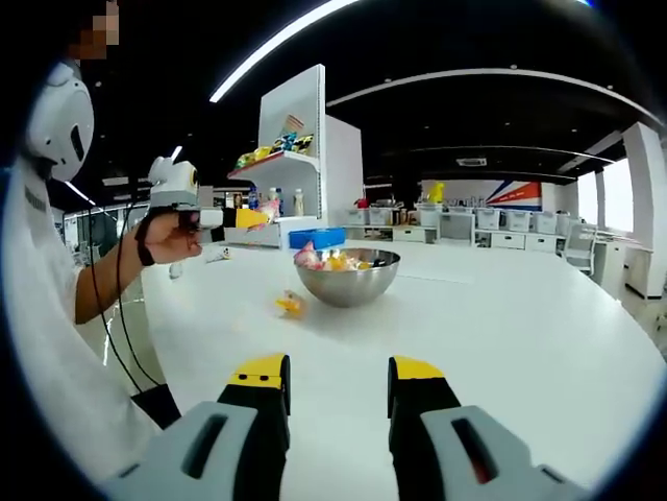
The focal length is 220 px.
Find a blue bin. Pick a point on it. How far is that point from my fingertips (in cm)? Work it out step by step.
Where the fingertips would meet: pixel (361, 341), depth ~ 12.8 cm
Blue bin: pixel (320, 239), depth ~ 109.0 cm
Ahead = object depth - fingertip depth = 109.0 - 12.8 = 96.2 cm
Right of the fingertips ~ -12.6 cm
Down from the fingertips ~ -11.5 cm
Straight-line distance = sqrt(ahead**2 + right**2 + down**2) = sqrt(96.2**2 + (-12.6)**2 + (-11.5)**2) = 97.7 cm
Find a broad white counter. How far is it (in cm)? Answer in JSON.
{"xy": [500, 324], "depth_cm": 27.6}
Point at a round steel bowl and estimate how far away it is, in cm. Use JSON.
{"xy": [347, 278], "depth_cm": 32.7}
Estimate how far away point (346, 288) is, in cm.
33.7
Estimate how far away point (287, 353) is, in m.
0.261
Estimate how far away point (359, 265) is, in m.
0.403
